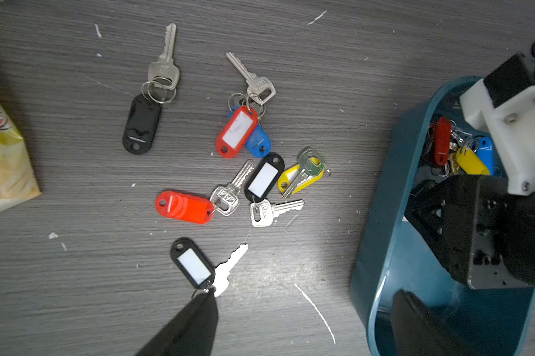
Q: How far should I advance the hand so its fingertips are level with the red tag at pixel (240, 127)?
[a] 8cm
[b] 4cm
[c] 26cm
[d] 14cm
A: d
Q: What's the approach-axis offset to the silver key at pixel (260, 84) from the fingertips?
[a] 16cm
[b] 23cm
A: a
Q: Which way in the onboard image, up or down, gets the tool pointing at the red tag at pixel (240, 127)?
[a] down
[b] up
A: b
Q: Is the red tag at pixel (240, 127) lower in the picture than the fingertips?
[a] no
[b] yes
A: a
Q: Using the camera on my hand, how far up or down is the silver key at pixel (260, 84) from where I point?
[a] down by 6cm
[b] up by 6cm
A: b
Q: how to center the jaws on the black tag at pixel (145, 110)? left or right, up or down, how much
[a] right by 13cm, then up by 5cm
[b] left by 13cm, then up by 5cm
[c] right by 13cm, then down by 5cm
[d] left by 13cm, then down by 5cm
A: b
